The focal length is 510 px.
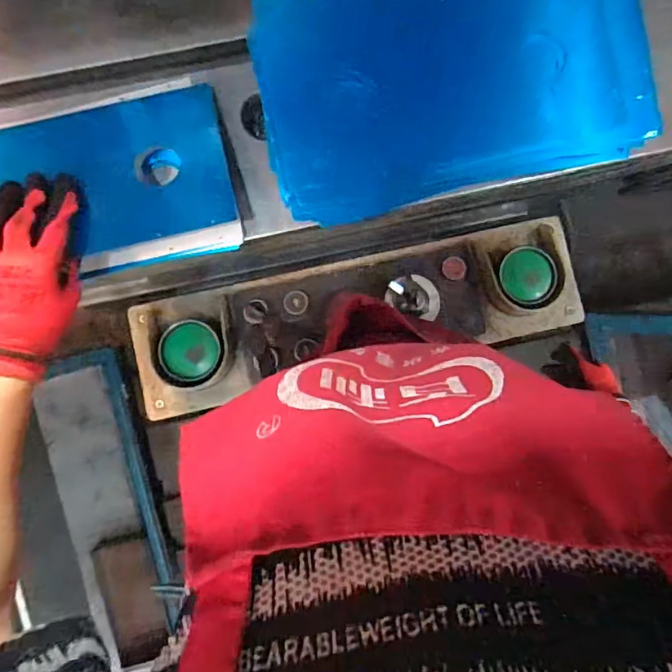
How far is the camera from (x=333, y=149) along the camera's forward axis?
1.470 ft

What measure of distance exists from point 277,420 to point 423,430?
0.08 meters

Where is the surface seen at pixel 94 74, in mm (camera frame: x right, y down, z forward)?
(-233, -254, 484)

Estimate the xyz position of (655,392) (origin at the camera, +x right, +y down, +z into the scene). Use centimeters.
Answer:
(85.7, 14.7, 133.1)

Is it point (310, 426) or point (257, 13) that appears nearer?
point (310, 426)

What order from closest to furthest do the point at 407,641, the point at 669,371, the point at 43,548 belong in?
1. the point at 407,641
2. the point at 43,548
3. the point at 669,371

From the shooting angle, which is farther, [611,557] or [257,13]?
[257,13]

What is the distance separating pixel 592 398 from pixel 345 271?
39.7cm

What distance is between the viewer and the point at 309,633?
0.673ft

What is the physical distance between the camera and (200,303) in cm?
63.2

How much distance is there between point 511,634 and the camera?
7.51 inches

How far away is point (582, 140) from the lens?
45.3cm

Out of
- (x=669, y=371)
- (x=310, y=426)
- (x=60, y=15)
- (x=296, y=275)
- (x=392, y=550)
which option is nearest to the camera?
(x=392, y=550)

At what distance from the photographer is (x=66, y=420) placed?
1331 mm

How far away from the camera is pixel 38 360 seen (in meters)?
0.41

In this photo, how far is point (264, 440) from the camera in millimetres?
267

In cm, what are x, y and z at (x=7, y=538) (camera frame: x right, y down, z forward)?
(-22.6, 13.8, 36.7)

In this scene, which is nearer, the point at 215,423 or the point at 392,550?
the point at 392,550

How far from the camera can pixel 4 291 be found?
0.39 metres

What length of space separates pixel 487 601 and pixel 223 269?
609 millimetres

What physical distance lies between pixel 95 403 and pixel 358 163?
1.05 meters

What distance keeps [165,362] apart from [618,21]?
0.57 metres

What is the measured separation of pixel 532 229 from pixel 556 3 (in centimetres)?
25.5
